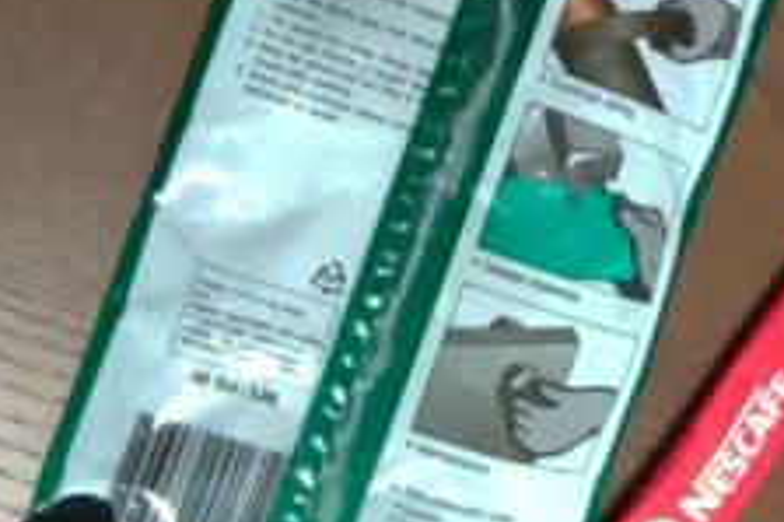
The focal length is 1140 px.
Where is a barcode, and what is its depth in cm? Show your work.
Pixel: (190, 485)
Edges: (118, 474), (262, 517)
Span in the image = √((262 - 118)² + (517 - 474)²) = 150 px
True span ≈ 3.5 cm
Depth = focal length · true span / span in the image = 1140 · 3.5 / 150 = 26.6 cm
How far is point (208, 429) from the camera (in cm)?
26.9
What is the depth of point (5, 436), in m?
0.270
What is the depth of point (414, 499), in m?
0.279
